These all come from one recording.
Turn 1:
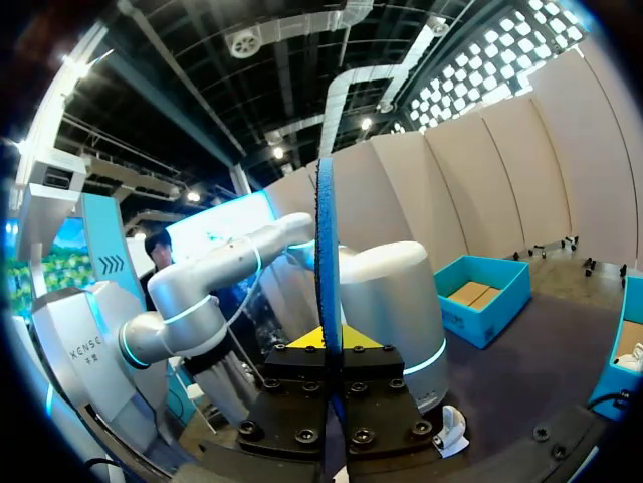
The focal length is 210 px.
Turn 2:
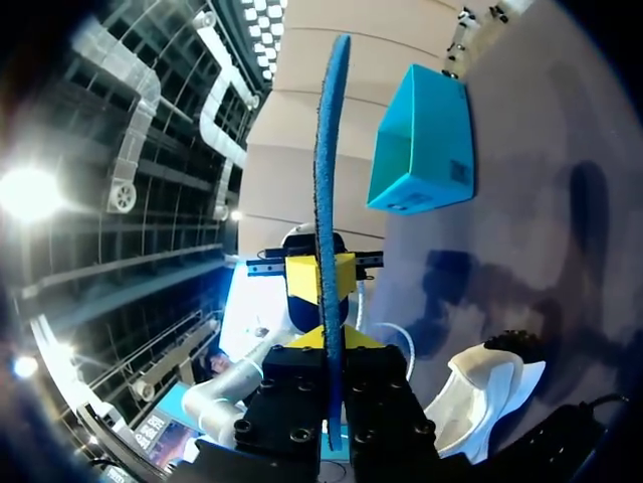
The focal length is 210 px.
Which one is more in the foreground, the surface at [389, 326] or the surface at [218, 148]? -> The surface at [389, 326].
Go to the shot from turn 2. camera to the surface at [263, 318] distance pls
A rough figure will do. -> Approx. 6 ft.
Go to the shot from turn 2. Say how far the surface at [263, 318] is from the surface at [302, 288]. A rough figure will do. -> Approx. 6 ft.
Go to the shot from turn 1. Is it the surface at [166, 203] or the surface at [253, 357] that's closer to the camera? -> The surface at [253, 357].
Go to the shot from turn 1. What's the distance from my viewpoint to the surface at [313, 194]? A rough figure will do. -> Approx. 6 ft.
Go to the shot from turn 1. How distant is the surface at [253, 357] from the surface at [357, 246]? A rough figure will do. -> Approx. 6 ft.
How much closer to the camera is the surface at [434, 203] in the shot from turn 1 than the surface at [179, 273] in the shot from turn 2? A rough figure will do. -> 7 ft.
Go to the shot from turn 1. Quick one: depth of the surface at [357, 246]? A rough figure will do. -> Approx. 7 ft.
